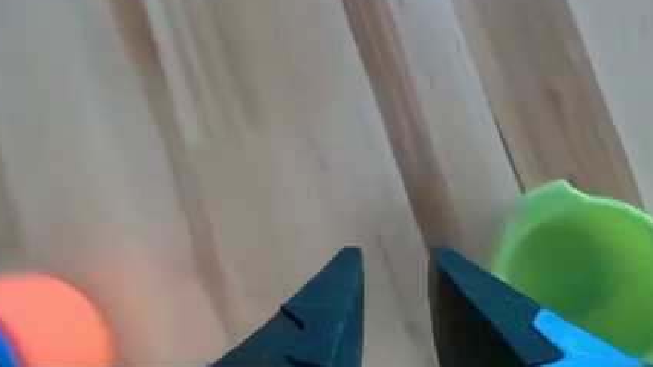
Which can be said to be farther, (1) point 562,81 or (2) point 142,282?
(2) point 142,282

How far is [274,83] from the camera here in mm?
224

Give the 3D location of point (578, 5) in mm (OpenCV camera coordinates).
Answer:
(104, -74, 197)

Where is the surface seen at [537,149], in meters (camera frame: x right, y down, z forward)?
(0.087, -0.014, 0.199)

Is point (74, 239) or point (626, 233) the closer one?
point (626, 233)

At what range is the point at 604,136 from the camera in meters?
0.19

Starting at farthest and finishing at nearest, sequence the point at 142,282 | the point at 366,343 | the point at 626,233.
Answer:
the point at 142,282 > the point at 366,343 > the point at 626,233

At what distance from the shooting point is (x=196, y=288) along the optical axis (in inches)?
9.00

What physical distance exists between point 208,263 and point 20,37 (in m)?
0.15

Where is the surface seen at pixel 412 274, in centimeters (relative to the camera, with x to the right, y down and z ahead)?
(3.7, 3.9, 20.9)

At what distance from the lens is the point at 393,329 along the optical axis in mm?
210

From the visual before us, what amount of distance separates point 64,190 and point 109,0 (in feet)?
0.31

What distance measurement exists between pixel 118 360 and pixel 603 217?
22.2cm

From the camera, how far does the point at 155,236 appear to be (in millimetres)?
234

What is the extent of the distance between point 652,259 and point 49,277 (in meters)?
0.27

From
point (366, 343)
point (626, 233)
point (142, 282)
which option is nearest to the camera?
point (626, 233)

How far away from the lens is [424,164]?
0.21 m

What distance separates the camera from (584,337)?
2.55 inches

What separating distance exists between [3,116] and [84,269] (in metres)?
0.09

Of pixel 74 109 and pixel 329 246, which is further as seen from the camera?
pixel 74 109

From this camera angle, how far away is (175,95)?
23.3 cm

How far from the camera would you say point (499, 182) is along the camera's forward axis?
0.664 ft

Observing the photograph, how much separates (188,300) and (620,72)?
0.688 feet
